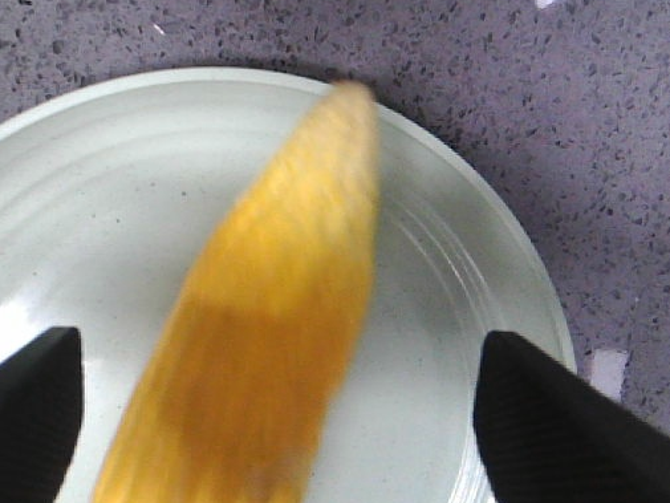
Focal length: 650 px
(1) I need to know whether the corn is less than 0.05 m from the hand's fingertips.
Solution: Yes
